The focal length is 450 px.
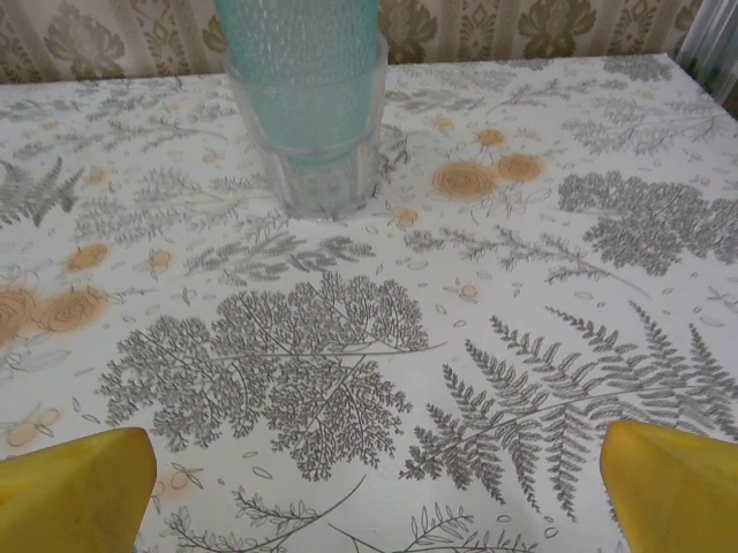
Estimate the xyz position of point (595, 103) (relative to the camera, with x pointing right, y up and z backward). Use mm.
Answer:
(178, 138, -356)

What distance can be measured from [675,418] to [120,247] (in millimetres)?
300

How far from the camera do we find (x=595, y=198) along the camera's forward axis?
282 millimetres

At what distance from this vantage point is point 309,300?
23.7cm

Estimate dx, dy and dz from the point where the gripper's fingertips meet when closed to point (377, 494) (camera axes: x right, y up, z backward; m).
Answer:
(0.001, -0.049, -0.080)

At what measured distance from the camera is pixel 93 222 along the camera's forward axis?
0.924 ft

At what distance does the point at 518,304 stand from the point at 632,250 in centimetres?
8.1

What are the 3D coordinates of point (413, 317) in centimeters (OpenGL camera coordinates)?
(2.1, -2.1, -22.8)

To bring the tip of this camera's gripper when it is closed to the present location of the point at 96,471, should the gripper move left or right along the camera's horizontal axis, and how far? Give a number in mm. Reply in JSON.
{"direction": "left", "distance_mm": 48}

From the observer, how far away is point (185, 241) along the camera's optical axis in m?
0.268

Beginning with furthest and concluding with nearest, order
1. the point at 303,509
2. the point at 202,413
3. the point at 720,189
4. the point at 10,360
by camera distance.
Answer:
1. the point at 720,189
2. the point at 10,360
3. the point at 202,413
4. the point at 303,509

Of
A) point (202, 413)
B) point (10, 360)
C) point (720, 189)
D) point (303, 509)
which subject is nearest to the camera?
point (303, 509)

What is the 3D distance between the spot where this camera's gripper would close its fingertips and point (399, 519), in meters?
0.094

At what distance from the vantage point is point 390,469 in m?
0.180

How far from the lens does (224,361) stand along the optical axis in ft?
0.703

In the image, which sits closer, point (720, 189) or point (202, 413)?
point (202, 413)

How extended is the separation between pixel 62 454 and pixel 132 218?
0.238 m

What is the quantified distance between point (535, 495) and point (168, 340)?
0.589 feet

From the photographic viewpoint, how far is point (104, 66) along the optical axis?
1.358 ft

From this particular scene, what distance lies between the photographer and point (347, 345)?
218 millimetres

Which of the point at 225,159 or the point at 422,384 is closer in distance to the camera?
the point at 422,384

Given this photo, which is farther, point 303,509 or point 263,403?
point 263,403

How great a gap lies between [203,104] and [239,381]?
267 mm

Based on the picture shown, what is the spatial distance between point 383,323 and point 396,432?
0.184 feet

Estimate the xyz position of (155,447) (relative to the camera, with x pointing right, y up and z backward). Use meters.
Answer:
(-0.092, -0.072, -0.188)

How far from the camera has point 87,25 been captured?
0.388 metres

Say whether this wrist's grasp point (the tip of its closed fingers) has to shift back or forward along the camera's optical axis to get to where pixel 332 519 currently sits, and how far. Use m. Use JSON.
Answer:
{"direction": "forward", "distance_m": 0.075}
